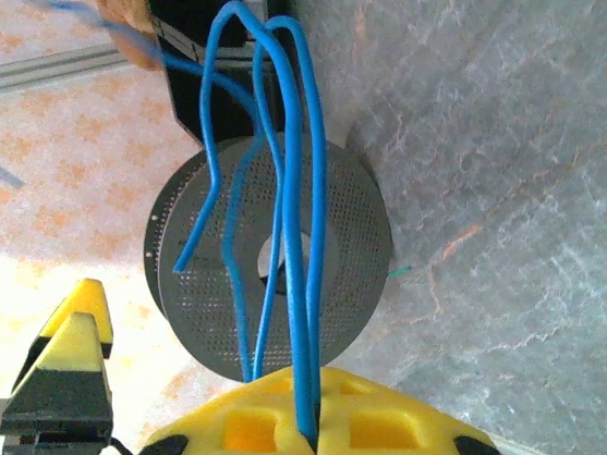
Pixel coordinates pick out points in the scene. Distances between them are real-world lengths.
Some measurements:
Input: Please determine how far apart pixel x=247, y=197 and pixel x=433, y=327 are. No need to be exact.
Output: Around 21 centimetres.
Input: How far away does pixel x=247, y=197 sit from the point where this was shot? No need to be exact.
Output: Around 31 centimetres.
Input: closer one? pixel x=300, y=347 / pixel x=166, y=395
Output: Pixel x=300, y=347.
